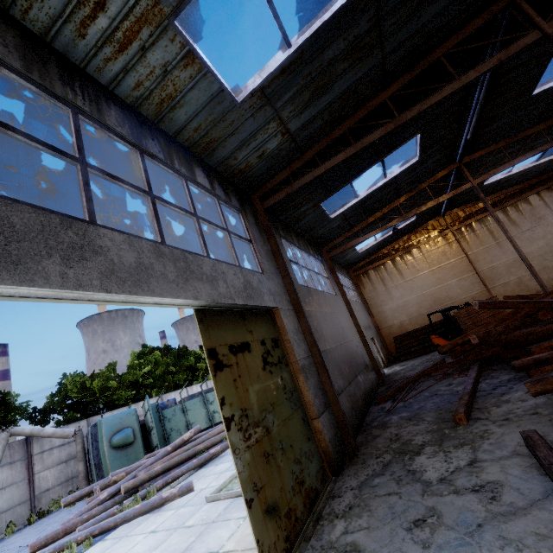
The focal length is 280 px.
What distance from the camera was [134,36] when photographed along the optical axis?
441 centimetres

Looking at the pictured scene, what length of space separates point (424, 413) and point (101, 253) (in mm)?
8664

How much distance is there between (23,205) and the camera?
273 centimetres

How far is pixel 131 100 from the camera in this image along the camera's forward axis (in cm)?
518

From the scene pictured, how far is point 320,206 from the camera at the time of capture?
1170cm

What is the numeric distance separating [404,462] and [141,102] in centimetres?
868

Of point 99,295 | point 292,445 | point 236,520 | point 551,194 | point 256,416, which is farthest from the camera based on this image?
point 551,194

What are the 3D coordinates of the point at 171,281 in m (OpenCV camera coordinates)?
(-1.55, 0.07, 4.08)

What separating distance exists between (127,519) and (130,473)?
375 centimetres

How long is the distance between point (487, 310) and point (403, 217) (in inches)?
242

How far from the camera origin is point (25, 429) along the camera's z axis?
1430 centimetres

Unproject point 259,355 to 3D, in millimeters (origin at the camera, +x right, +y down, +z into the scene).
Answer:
(-347, 1630, 5699)

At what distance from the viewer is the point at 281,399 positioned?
5.67 meters

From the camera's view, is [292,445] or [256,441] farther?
[292,445]

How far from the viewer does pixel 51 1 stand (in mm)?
3725

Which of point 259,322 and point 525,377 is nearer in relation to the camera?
point 259,322

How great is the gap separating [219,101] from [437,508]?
809 centimetres

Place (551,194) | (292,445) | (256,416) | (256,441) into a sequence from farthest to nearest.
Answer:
(551,194)
(292,445)
(256,416)
(256,441)

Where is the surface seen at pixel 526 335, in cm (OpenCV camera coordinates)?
(770, 182, 851)

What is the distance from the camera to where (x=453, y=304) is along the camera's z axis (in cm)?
2000

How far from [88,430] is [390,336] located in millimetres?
20555

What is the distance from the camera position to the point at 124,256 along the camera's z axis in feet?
11.6

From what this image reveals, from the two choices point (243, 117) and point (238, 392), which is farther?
point (243, 117)
